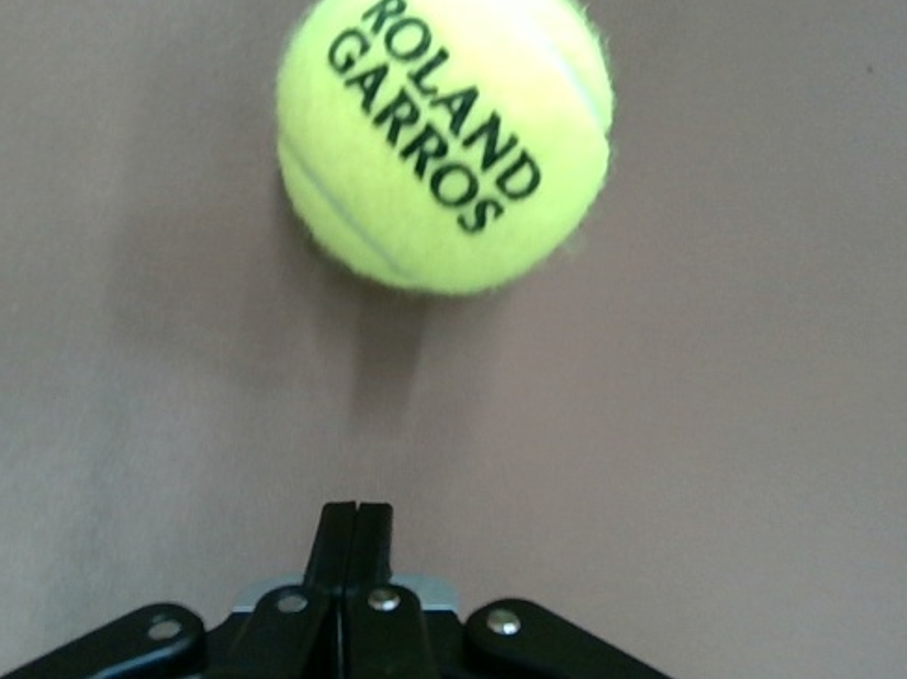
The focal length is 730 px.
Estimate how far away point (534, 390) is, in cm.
20.0
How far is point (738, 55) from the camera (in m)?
0.20
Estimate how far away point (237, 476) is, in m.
0.19
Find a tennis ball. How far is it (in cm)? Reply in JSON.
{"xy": [445, 96], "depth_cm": 12.1}
